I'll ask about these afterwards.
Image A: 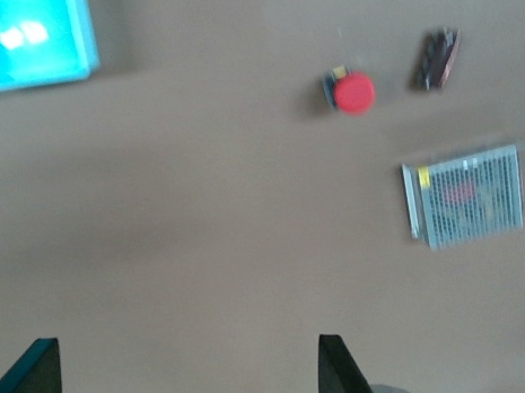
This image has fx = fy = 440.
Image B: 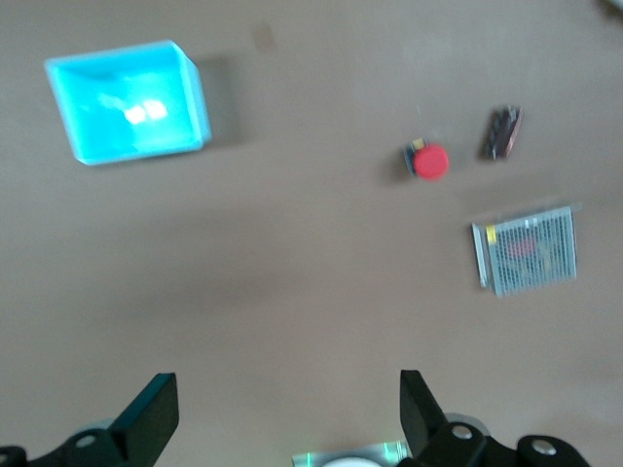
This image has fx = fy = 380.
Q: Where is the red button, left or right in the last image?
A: Right.
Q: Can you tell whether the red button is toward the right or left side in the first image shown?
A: Right.
